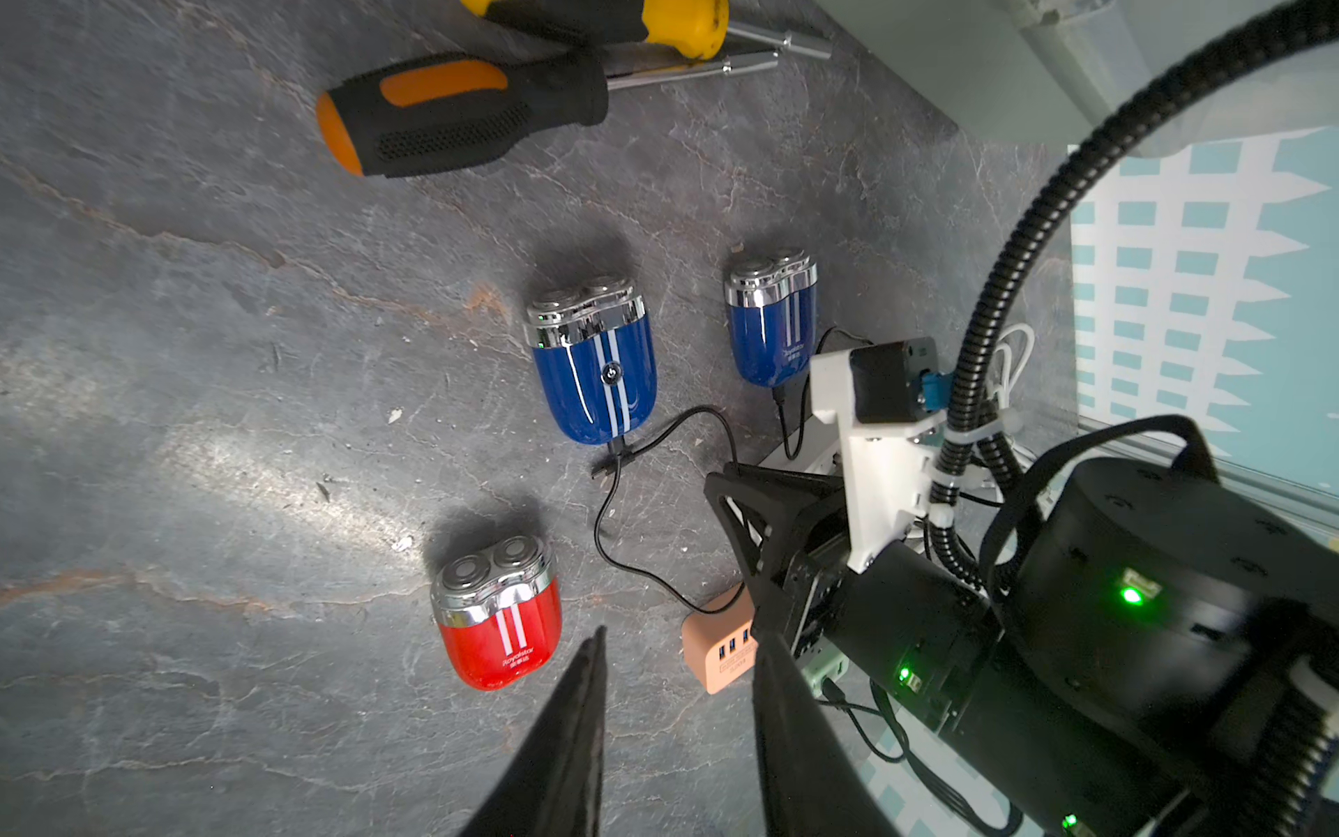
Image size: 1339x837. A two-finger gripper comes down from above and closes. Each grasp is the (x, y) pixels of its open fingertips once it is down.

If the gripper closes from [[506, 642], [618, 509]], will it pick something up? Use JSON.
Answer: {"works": false, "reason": "finger_hits_object"}

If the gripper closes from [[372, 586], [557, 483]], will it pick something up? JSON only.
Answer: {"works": false, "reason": "slips"}

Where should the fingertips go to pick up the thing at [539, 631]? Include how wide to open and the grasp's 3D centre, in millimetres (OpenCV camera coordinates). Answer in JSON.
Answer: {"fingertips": [[414, 632], [569, 568]], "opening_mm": 78, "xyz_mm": [-92, 92, 241]}

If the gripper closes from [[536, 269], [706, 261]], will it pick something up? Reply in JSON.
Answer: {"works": false, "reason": "slips"}

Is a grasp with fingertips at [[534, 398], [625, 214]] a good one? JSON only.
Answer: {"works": false, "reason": "slips"}

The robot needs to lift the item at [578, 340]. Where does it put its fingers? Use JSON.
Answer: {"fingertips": [[511, 386], [653, 330]]}

